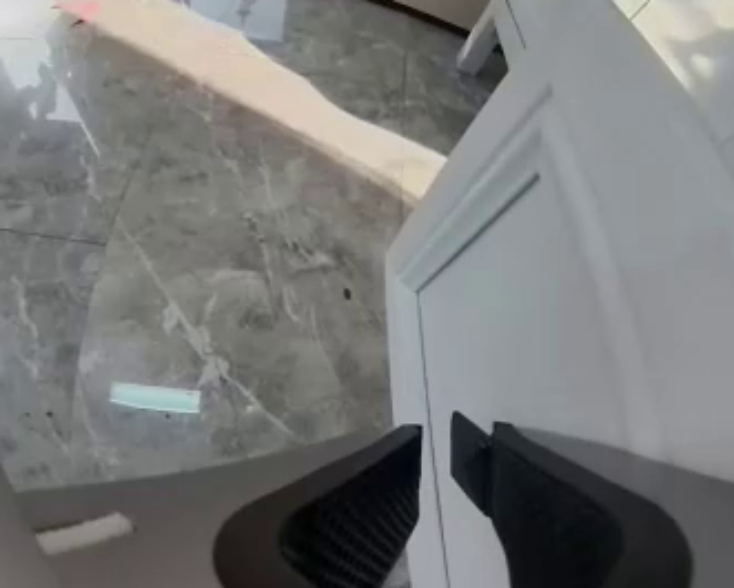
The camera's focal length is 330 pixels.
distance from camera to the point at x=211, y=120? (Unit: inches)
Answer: 19.9 inches
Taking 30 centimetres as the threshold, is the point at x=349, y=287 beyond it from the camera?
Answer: yes
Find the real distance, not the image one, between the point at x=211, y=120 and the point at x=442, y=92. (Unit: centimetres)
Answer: 47.5 centimetres
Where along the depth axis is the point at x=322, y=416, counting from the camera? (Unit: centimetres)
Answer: 41.8 centimetres
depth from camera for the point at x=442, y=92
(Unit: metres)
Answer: 0.652 metres
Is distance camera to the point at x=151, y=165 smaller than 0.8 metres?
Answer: yes
